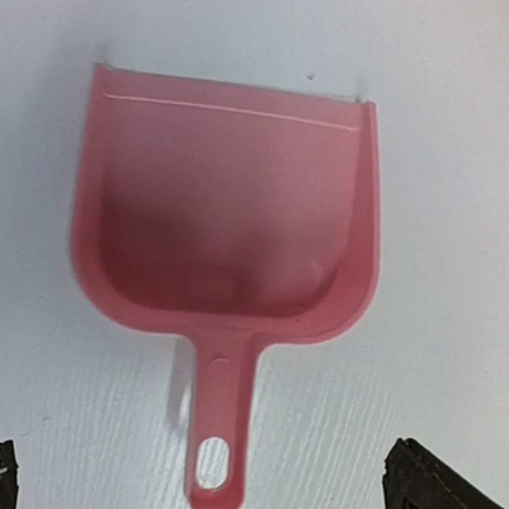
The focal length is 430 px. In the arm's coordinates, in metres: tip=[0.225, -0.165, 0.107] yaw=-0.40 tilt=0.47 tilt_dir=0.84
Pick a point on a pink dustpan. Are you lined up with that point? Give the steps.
Pink dustpan: pixel (226, 224)
Where the gripper would land: (164, 363)
Error right in the picture: about 0.028 m
Error up in the picture: about 0.066 m
Picture right, in the arm's axes = (cos(yaw), sin(yaw)) = (cos(-0.40), sin(-0.40)) = (0.921, -0.389)
Picture up, in the arm's axes = (-sin(yaw), cos(yaw)) = (0.389, 0.921)
Move = error right * picture right + error up * picture up = 0.028 * (0.921, -0.389) + 0.066 * (0.389, 0.921) = (0.051, 0.050) m
New position = tip + move = (0.225, -0.165) + (0.051, 0.050) = (0.276, -0.115) m
Distance to move = sqrt(0.051^2 + 0.050^2) = 0.071 m
Lined up (within 0.02 m)? 0.071 >= 0.02, so no
